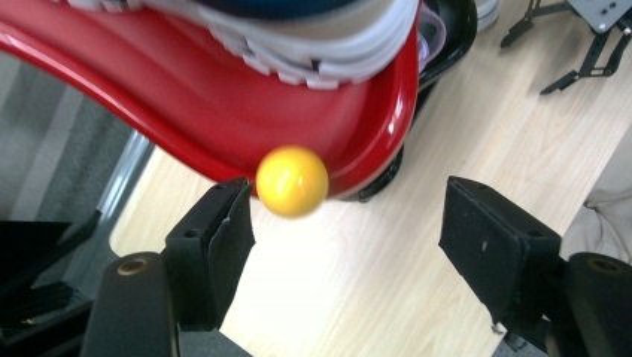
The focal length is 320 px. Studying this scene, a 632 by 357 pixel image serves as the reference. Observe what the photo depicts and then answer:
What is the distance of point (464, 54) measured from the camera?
0.357m

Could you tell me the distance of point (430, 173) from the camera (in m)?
0.453

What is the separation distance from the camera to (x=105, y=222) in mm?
1332

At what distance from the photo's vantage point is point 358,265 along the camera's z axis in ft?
1.535

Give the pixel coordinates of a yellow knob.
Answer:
(289, 179)

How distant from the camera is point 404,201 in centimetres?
45.9

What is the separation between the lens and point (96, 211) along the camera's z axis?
4.394 feet

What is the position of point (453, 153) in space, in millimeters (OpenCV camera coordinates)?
(191, -34, 448)

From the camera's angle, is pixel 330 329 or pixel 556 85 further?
pixel 330 329

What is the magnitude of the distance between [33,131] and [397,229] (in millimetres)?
1687

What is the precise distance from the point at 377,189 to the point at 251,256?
9.59 inches

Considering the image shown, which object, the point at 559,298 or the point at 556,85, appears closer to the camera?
the point at 559,298

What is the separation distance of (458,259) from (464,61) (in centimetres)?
43.5

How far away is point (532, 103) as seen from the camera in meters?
0.429

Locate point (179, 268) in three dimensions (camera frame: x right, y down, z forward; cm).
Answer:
(-3.0, 2.0, 7.2)

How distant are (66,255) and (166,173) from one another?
112.1 centimetres

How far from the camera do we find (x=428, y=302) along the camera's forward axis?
17.53 inches

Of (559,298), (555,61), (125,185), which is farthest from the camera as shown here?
(125,185)
